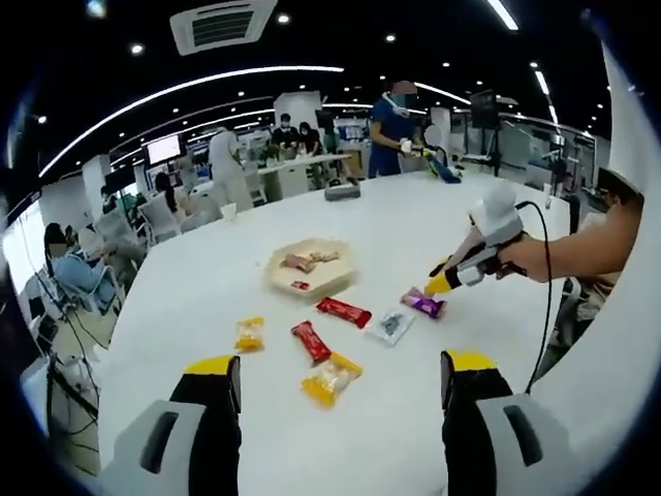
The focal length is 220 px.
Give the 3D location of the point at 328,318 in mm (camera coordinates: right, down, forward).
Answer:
(-13, 113, 371)

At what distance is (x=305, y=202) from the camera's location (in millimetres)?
1015

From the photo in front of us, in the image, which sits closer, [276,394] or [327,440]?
[327,440]

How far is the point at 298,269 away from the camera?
505 mm

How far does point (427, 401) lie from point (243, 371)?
0.267 m

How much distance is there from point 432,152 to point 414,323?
4.141ft

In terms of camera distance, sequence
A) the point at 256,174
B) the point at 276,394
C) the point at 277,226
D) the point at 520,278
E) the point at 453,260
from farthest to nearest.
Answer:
the point at 256,174 → the point at 277,226 → the point at 520,278 → the point at 453,260 → the point at 276,394

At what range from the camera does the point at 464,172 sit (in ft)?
4.962

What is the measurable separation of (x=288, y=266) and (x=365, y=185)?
85.3cm

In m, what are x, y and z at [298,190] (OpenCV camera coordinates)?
(-0.518, -0.874, 2.916)

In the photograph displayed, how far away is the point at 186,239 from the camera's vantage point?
809mm

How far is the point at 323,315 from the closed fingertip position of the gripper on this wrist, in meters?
0.260

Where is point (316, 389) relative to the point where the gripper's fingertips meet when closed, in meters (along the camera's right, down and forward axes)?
(-0.023, 0.122, 0.117)

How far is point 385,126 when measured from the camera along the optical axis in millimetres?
1383

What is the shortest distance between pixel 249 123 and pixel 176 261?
641.7 cm

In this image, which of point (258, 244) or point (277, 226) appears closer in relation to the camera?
point (258, 244)

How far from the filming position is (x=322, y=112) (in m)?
3.362

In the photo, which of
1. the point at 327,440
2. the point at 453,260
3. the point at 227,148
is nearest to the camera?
the point at 327,440

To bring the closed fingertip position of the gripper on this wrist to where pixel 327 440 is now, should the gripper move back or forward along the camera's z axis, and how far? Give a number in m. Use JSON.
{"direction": "forward", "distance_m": 0.063}

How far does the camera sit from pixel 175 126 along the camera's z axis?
13.499 feet

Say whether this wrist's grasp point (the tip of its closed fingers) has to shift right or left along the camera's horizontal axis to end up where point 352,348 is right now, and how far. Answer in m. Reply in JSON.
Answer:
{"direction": "right", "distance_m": 0.027}

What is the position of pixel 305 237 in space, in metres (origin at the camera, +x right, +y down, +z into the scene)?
(-0.097, -0.052, 0.673)

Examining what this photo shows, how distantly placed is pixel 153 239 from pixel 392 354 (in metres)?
2.525

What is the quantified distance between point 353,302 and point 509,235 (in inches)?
11.42

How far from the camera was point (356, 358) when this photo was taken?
0.294 metres

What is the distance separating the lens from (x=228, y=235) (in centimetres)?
77.5

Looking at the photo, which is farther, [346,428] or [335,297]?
[335,297]
